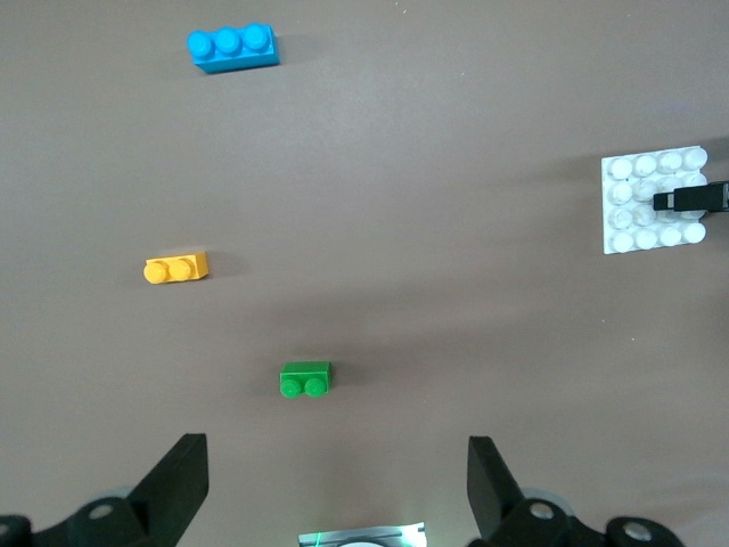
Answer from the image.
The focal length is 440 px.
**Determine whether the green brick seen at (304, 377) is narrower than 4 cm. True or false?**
false

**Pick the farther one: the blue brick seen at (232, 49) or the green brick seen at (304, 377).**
The more distant is the green brick.

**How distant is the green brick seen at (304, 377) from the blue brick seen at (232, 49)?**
Best guess: 40.3 cm.

